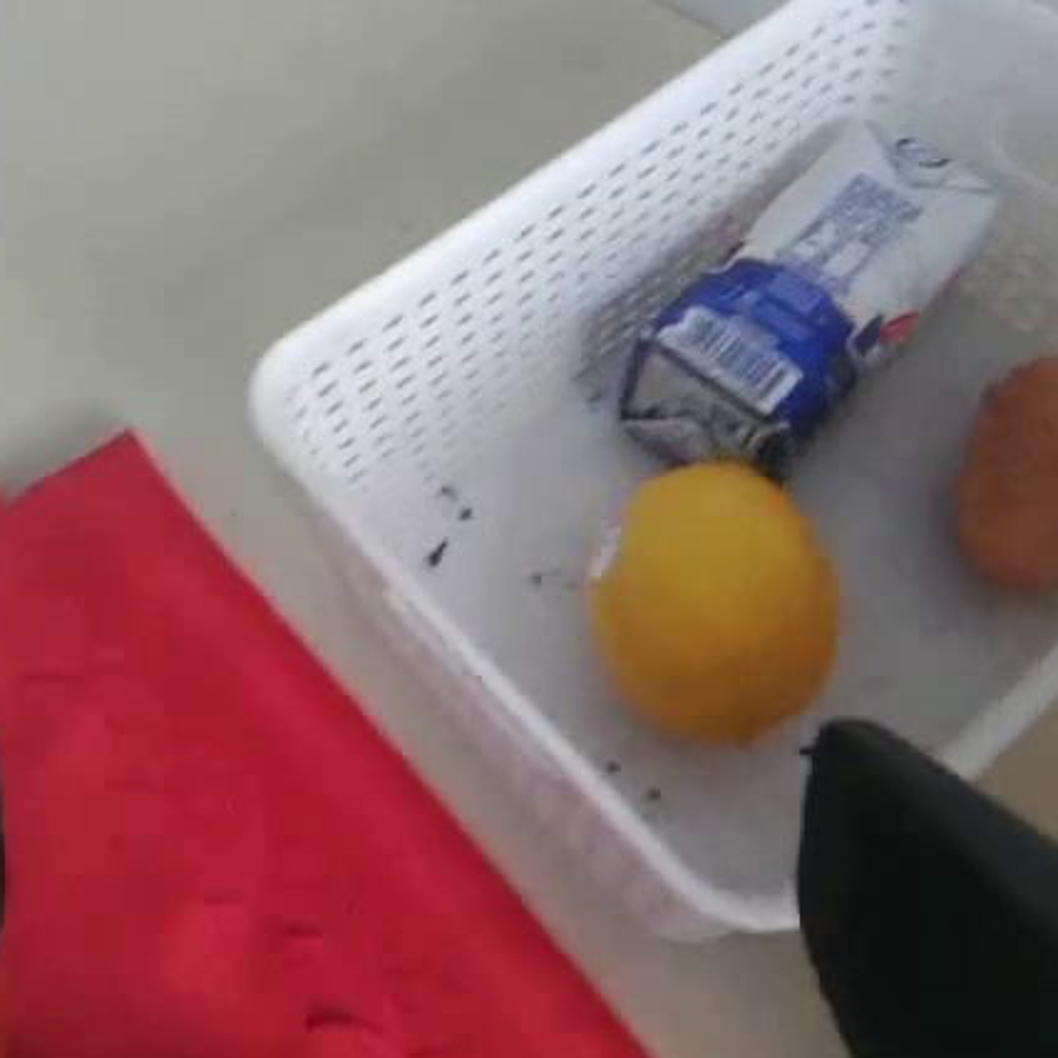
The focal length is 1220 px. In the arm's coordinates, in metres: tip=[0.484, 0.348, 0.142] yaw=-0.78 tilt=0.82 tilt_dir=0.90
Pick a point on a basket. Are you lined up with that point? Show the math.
Basket: pixel (428, 366)
Where the gripper would land if lowered vertically: (461, 945)
Error right in the image ≈ -0.004 m
Error up in the image ≈ 0.122 m
Image right, in the arm's axes = (cos(yaw), sin(yaw)) = (cos(-0.78), sin(-0.78)) = (0.711, -0.703)
Image up, in the arm's axes = (-sin(yaw), cos(yaw)) = (0.703, 0.711)
Move = error right · image right + error up · image up = -0.004 · (0.711, -0.703) + 0.122 · (0.703, 0.711) = (0.083, 0.090) m
Goal = tip + move = (0.484, 0.348) + (0.083, 0.090) = (0.567, 0.438) m
Distance to move = √(0.083² + 0.090²) = 0.122 m
Lined up (within 0.02 m)? 0.122 ≥ 0.02, so no
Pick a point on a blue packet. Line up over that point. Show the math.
Blue packet: pixel (800, 296)
Where the gripper would land if lowered vertically: (461, 945)
Error right in the image ≈ 0.084 m
Error up in the image ≈ 0.142 m
Image right, in the arm's axes = (cos(yaw), sin(yaw)) = (cos(-0.78), sin(-0.78)) = (0.711, -0.703)
Image up, in the arm's axes = (-sin(yaw), cos(yaw)) = (0.703, 0.711)
Move = error right · image right + error up · image up = 0.084 · (0.711, -0.703) + 0.142 · (0.703, 0.711) = (0.160, 0.042) m
Goal = tip + move = (0.484, 0.348) + (0.160, 0.042) = (0.644, 0.390) m
Distance to move = √(0.160² + 0.042²) = 0.165 m
Lined up before moving (within 0.02 m)? 0.165 ≥ 0.02, so no
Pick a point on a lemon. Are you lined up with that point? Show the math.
Lemon: pixel (716, 604)
Where the gripper would land if lowered vertically: (461, 945)
Error right in the image ≈ 0.056 m
Error up in the image ≈ 0.064 m
Image right, in the arm's axes = (cos(yaw), sin(yaw)) = (cos(-0.78), sin(-0.78)) = (0.711, -0.703)
Image up, in the arm's axes = (-sin(yaw), cos(yaw)) = (0.703, 0.711)
Move = error right · image right + error up · image up = 0.056 · (0.711, -0.703) + 0.064 · (0.703, 0.711) = (0.085, 0.006) m
Goal = tip + move = (0.484, 0.348) + (0.085, 0.006) = (0.569, 0.354) m
Distance to move = √(0.085² + 0.006²) = 0.085 m
Lined up (within 0.02 m)? 0.085 ≥ 0.02, so no
